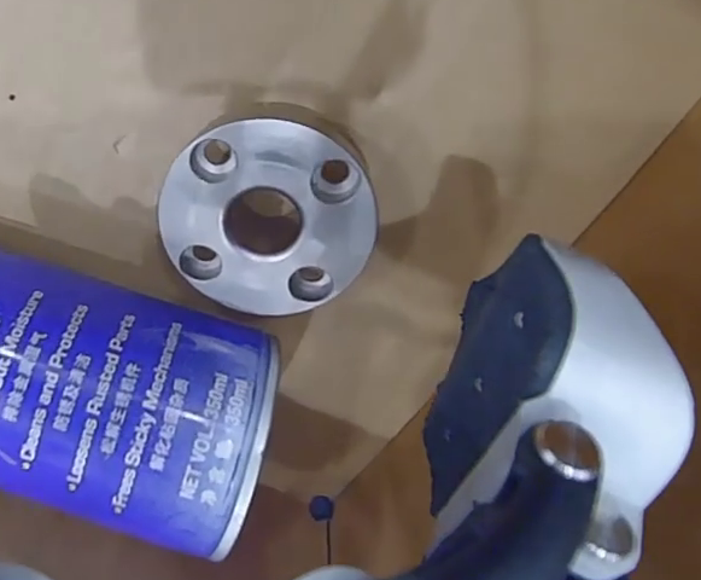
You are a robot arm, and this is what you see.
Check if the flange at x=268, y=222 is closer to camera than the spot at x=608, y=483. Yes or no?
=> no
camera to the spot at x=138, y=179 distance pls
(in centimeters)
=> around 16.1 cm
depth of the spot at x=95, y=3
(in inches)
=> around 5.3 in
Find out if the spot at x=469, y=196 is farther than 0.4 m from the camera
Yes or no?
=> no
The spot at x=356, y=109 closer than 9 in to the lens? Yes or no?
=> yes
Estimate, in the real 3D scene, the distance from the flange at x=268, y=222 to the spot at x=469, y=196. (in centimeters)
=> around 5.8 cm
